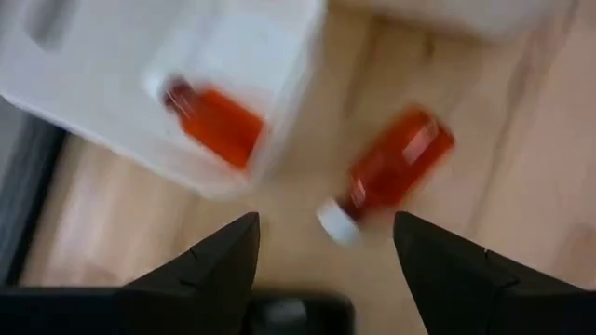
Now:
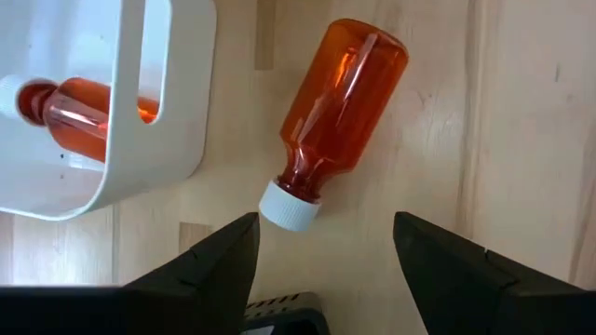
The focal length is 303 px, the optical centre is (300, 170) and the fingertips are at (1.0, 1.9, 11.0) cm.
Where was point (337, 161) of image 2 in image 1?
[385, 199]
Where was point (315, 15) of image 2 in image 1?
[394, 90]
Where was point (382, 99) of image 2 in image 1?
[428, 167]
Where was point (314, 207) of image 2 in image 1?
[358, 227]
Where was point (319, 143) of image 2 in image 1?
[374, 183]
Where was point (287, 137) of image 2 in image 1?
[354, 173]
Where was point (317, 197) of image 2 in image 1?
[362, 218]
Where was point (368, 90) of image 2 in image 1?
[420, 159]
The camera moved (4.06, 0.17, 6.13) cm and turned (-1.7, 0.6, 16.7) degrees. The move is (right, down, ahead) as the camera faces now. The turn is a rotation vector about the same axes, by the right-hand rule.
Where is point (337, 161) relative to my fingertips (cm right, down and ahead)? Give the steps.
In image 1: (385, 199)
Lens distortion: small
Corrected for the turn = (385, 199) rotated by (1.7, -0.6, -16.7) degrees = (385, 165)
Parallax in x = 385 - 337 = 48 px
Pixels from centre = 385 - 300 = 85 px
Depth = (focal length · move right - pixels from centre · move ahead) / parallax = (303 · 4.06 - 85 · 6.13) / 48 = (1230.18 - 521.05) / 48 = 709.13 / 48 = 14.8 cm
Right of the camera = (x - centre x) · depth / focal length = (337 - 300) · 14.8 / 303 = 1.8 cm
Down from the camera = (y - centre y) · depth / focal length = (161 - 170) · 14.8 / 303 = -0.4 cm
From the fingertips = (right, down, depth) - fingertips = (1.8, -0.4, 14.8) - (1.0, 1.9, 11.0) = (0.8, -2.3, 3.8) cm
Would closing now pinch that exact spot? no
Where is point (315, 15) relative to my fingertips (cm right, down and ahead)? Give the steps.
In image 1: (394, 90)
Lens distortion: small
Corrected for the turn = (394, 90) rotated by (1.7, -0.6, -16.7) degrees = (363, 57)
Parallax in x = 363 - 315 = 48 px
Pixels from centre = 363 - 300 = 63 px
Depth = (focal length · move right - pixels from centre · move ahead) / parallax = (303 · 4.06 - 63 · 6.13) / 48 = (1230.18 - 386.19) / 48 = 843.99 / 48 = 17.6 cm
Right of the camera = (x - centre x) · depth / focal length = (315 - 300) · 17.6 / 303 = 0.9 cm
Down from the camera = (y - centre y) · depth / focal length = (15 - 170) · 17.6 / 303 = -9.0 cm
From the fingertips = (right, down, depth) - fingertips = (0.9, -9.0, 17.6) - (1.0, 1.9, 11.0) = (-0.1, -10.9, 6.6) cm
Would closing now pinch that exact spot? no
